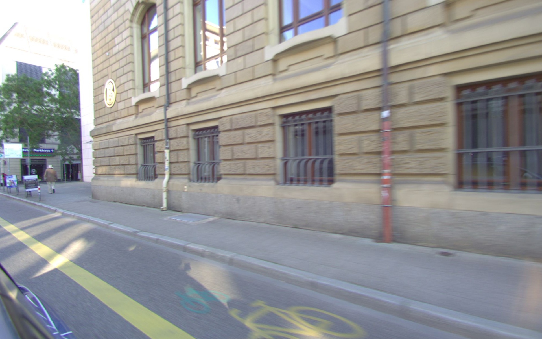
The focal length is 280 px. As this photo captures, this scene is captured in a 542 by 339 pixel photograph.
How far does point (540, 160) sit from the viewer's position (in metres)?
3.78

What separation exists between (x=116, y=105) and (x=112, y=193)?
12.2 feet

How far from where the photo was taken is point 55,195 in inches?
651

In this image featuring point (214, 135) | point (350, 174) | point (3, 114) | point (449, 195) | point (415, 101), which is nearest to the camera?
point (449, 195)

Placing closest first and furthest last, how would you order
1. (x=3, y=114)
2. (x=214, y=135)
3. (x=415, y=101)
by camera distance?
(x=415, y=101) < (x=214, y=135) < (x=3, y=114)

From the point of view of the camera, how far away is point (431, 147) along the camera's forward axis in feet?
15.1

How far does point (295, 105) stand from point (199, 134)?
387 centimetres

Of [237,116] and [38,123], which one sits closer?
[237,116]

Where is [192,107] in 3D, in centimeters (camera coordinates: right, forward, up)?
(-225, 847, 177)

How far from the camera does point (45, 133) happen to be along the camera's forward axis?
114 ft

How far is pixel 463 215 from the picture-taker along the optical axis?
4226mm

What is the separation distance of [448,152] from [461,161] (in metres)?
0.35

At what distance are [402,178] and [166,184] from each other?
7260 millimetres

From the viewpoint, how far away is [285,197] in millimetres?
6361

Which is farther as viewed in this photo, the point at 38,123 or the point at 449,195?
the point at 38,123

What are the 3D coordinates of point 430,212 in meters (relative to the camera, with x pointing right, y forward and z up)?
(2.61, 4.50, -0.68)

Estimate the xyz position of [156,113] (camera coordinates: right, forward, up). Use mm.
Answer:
(-3817, 9785, 1864)

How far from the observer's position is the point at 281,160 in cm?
673

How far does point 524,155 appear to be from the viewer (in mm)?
4093

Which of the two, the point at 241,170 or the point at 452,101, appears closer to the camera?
the point at 452,101

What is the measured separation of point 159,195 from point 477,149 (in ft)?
29.5

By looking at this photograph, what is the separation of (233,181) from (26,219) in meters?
7.52

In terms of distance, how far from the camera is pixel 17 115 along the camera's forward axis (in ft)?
95.5
